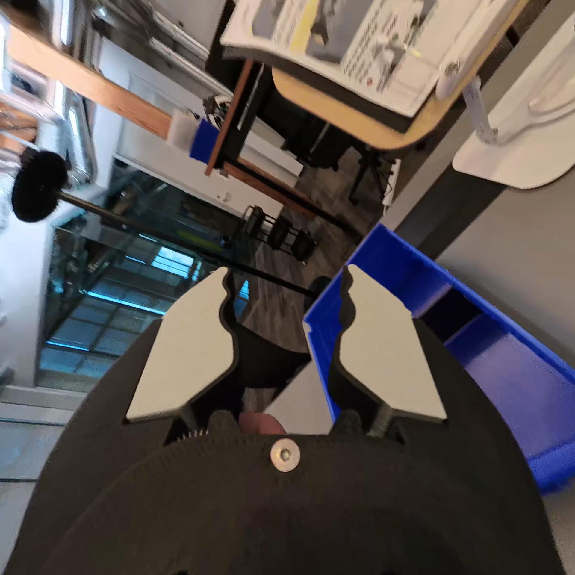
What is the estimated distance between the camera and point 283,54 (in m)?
0.310

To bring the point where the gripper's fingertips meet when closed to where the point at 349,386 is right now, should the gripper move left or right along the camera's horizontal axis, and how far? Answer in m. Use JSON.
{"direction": "right", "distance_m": 0.017}

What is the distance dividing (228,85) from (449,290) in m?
1.654

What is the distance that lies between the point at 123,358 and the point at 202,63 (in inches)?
177.05

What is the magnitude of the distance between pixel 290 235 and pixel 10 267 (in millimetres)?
3133

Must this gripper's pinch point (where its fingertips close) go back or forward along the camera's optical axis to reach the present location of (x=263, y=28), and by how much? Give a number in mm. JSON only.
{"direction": "forward", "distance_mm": 190}

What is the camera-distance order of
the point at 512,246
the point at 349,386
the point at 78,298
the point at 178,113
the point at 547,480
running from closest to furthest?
the point at 349,386 → the point at 547,480 → the point at 512,246 → the point at 178,113 → the point at 78,298

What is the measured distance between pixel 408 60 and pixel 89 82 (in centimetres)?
266.6

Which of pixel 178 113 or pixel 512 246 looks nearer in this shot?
pixel 512 246

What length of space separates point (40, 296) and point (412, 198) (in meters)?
3.970

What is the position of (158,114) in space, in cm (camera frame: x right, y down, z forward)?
(-107.6, -145.0, 201.9)

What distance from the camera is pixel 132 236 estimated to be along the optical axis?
13.569ft

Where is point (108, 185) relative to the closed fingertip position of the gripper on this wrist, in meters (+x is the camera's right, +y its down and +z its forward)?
(-2.540, -1.433, 3.281)

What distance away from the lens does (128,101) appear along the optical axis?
1952 mm

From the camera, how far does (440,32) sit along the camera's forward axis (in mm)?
231

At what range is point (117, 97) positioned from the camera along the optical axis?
1925 millimetres

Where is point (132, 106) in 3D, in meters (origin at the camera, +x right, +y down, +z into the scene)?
(-1.266, -1.479, 1.970)

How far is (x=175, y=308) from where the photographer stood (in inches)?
3.73

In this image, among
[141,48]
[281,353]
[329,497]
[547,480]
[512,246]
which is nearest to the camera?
[329,497]

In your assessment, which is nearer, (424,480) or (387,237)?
(424,480)

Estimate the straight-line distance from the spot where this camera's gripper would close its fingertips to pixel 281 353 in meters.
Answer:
0.897

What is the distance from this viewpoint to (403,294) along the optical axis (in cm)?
39.9

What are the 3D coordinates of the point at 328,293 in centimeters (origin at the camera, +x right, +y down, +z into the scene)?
(7.1, 1.0, 41.6)

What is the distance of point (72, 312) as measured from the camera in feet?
15.842

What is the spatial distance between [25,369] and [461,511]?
5.236m

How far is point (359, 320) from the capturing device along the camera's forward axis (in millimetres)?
89
